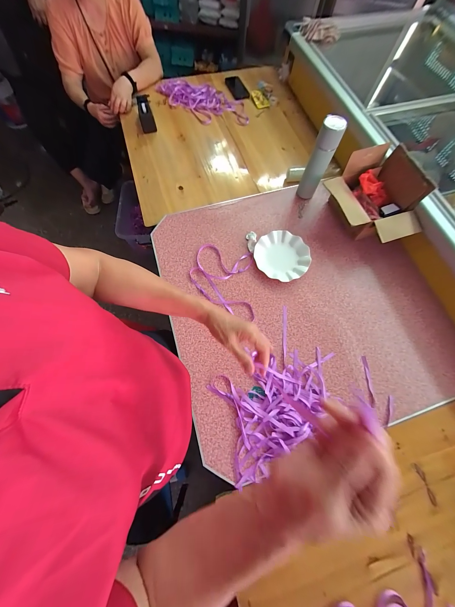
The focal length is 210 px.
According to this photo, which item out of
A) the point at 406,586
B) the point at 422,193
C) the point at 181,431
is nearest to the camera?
the point at 181,431

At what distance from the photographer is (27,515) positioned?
12.7 centimetres

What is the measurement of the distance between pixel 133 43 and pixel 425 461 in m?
2.06

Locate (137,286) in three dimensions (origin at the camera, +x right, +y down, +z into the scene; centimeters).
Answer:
(-15.9, -3.0, 37.2)

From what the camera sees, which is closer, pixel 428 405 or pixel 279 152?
pixel 428 405

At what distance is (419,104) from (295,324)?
0.93 meters

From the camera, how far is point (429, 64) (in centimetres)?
134.6

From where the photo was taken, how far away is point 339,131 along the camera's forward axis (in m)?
0.58

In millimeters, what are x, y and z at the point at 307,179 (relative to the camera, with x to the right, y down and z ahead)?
(274, -425, 722)

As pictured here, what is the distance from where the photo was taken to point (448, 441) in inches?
21.75

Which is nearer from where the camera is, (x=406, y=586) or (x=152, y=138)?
(x=406, y=586)

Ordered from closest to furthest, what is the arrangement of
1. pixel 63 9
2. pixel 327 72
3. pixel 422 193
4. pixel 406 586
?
1. pixel 406 586
2. pixel 422 193
3. pixel 327 72
4. pixel 63 9

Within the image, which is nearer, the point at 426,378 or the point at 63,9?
the point at 426,378

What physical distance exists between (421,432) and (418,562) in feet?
0.89

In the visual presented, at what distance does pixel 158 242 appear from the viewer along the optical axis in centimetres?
73.6

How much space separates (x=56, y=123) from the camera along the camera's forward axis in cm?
150.0

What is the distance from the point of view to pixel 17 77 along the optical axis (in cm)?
128.1

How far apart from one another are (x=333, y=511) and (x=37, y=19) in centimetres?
229.1

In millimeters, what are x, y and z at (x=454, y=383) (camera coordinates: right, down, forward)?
(645, 227, 597)

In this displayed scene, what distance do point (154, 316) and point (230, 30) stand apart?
2453 mm

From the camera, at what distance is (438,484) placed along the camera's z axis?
1.728ft

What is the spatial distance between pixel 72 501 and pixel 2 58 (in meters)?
2.22

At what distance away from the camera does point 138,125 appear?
0.99m
